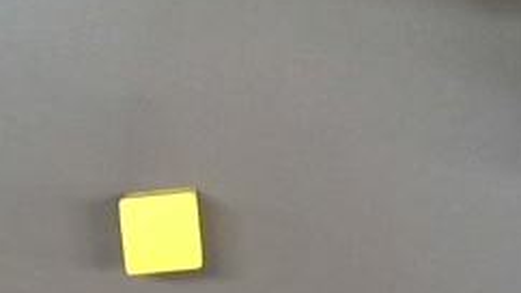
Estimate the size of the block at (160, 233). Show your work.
Actual size ≈ 5.3 cm
Edge pixels: (157, 190), (164, 271)
Size in the image = sqrt((164 - 157)^2 + (271 - 190)^2) = 81 px
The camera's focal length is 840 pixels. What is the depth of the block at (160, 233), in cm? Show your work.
Distance from the camera = focal length * actual size / size in the image = 840 * 5.3 / 81 = 55.0 cm
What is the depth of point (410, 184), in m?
0.57
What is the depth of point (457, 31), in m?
0.56
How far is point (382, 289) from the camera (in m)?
0.59
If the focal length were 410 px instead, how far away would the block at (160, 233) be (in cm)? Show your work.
Distance from the camera = focal length * actual size / size in the image = 410 * 5.3 / 81 = 26.8 cm
